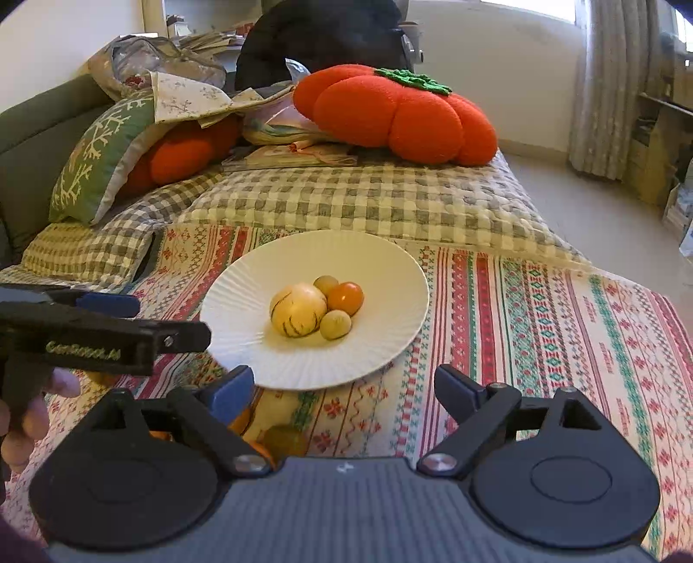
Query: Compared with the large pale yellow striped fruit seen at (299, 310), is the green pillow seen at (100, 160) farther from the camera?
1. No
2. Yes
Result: 2. Yes
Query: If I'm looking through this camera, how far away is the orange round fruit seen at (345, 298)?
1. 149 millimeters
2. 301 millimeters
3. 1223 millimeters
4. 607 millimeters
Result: 2. 301 millimeters
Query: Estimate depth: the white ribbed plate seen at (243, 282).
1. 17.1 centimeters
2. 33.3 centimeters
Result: 2. 33.3 centimeters
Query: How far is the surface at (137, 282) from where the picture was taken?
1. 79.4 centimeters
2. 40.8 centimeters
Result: 2. 40.8 centimeters
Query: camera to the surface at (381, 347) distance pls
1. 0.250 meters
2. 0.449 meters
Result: 1. 0.250 meters
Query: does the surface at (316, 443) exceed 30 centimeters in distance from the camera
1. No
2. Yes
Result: 1. No
